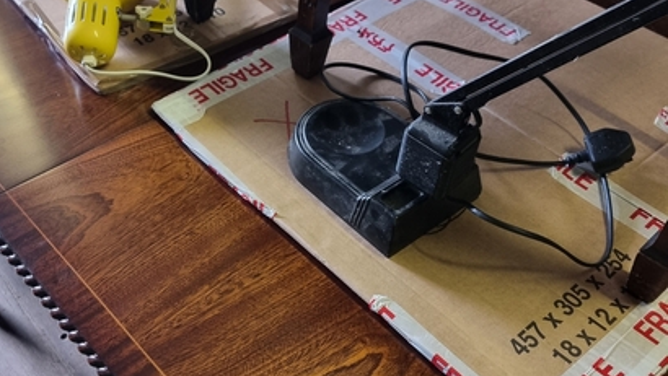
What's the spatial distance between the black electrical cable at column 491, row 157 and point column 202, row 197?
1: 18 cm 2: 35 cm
2
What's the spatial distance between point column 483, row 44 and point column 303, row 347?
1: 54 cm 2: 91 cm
1
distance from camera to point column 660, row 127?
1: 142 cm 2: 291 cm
1
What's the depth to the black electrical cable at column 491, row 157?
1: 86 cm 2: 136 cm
2
